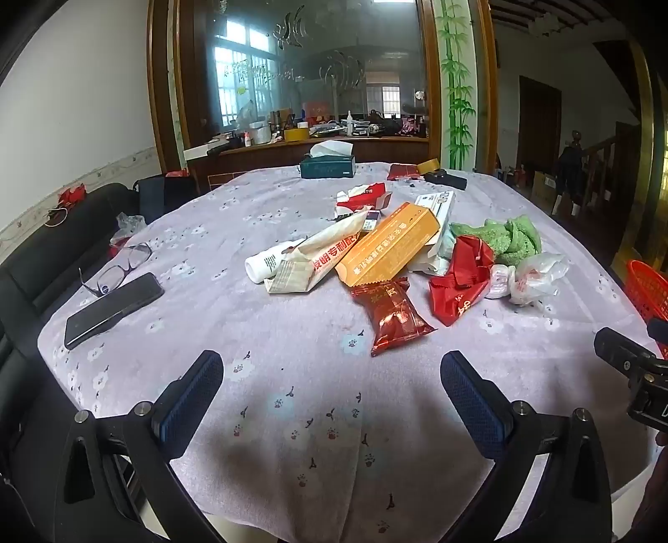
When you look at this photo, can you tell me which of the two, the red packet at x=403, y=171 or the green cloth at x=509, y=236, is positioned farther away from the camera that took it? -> The red packet
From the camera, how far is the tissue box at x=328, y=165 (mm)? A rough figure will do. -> 647 mm
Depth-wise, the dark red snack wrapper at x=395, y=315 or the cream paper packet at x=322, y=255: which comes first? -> The dark red snack wrapper
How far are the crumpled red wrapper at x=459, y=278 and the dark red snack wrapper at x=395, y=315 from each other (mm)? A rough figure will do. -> 82 mm
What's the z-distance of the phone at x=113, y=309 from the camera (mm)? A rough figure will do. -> 234 mm
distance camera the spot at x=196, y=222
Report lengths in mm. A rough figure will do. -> 466 mm
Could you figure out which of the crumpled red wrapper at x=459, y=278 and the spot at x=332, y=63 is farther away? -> The spot at x=332, y=63
